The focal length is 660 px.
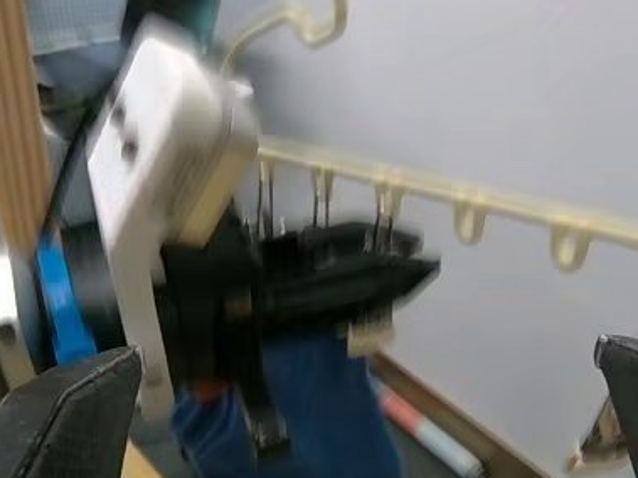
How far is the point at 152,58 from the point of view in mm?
172

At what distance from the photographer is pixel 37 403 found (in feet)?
0.25

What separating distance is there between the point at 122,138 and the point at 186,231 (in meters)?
0.03

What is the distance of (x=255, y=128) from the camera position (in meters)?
0.17

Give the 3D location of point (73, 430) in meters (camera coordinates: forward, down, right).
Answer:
(0.075, 0.023, -0.029)

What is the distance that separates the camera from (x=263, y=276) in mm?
216

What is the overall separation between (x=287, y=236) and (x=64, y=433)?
0.17 meters

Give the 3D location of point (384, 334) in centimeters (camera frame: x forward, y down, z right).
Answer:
(25.4, 3.7, 2.5)

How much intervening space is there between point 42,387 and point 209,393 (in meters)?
0.15

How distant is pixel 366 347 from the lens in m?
0.25

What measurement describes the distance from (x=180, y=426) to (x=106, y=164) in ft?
0.46

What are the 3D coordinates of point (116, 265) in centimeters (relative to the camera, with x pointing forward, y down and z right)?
(17.3, 0.7, -5.3)

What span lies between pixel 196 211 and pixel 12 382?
7.5 cm

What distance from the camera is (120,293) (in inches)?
7.02

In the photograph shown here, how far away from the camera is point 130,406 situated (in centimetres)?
9.7

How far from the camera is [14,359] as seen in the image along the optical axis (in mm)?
182

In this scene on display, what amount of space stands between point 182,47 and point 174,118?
0.03 metres

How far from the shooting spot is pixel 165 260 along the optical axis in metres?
0.18
